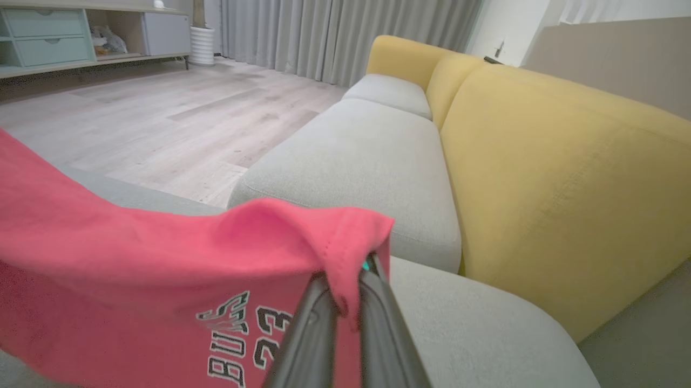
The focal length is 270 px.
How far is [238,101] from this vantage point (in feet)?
7.022

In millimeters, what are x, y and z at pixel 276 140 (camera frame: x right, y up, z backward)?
(-433, 469, -1663)

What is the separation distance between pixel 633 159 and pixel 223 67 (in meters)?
3.541

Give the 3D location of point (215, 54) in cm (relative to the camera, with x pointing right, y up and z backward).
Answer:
(-172.6, 213.9, -345.1)

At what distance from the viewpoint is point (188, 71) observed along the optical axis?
2.587 meters

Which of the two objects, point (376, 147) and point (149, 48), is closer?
point (376, 147)

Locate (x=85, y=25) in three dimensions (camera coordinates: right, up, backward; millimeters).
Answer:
(-1695, 1242, -1608)

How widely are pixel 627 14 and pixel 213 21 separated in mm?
3834

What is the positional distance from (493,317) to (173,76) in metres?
2.974

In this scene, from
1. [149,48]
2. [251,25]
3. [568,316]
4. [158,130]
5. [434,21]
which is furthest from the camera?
[251,25]

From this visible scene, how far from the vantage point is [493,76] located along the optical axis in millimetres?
983

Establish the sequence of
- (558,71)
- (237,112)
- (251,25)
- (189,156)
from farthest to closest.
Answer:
1. (251,25)
2. (237,112)
3. (189,156)
4. (558,71)

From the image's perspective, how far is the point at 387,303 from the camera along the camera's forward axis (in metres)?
0.068

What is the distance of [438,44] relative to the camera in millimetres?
3002

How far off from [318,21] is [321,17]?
55mm

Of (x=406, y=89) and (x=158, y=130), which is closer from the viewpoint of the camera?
(x=158, y=130)

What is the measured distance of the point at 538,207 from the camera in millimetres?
480

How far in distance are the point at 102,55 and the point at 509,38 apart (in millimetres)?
2888

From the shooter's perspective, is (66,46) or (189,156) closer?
(189,156)

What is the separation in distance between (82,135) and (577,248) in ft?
6.473

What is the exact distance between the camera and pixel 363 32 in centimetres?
307.1

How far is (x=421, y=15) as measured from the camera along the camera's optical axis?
2.886 meters

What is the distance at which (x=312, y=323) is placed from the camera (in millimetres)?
64
